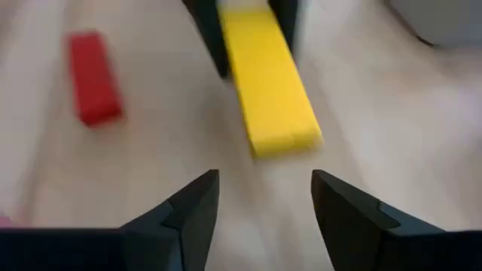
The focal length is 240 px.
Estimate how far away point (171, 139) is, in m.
0.154
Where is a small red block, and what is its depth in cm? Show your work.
Position in the image: (98, 98)
Edge pixels: (73, 82), (111, 73)
Apparent span = √((111 − 73)² + (82 − 73)²) = 39 px
True span ≈ 2.4 cm
Distance from the camera = focal length × true span / apparent span = 240 × 2.4 / 39 = 14.8 cm
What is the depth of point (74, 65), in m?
0.162
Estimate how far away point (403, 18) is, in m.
0.231
